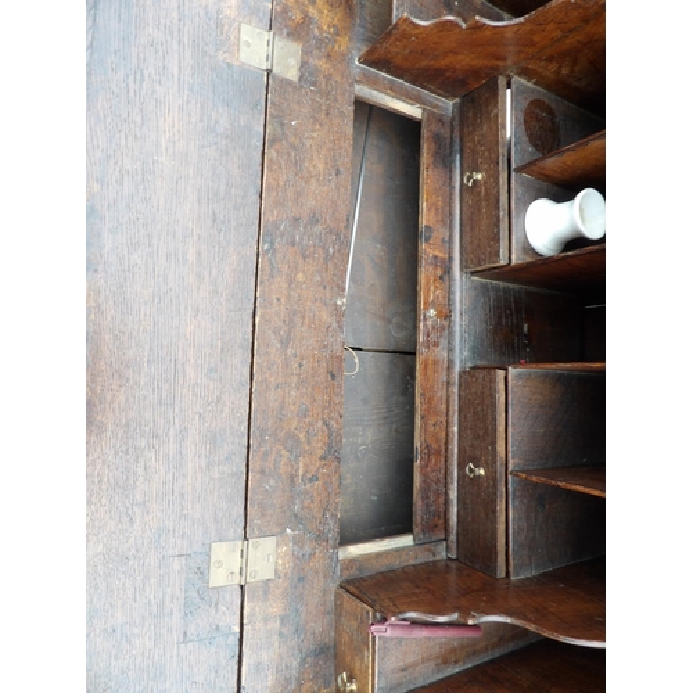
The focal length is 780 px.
**Going by depth from the camera, is the brass hinge at pixel (241, 562) the nearer one relative to the spot at (387, 146)? Answer yes or no.**
yes

**What is the distance between the spot at (387, 146) and the drawer front at pixel (483, 471), measured point to point? Report lengths in mm. Number only.**
325

**The brass hinge at pixel (241, 562) to the spot at (541, 214), how far? Report lengths in mm. Number only.**
405

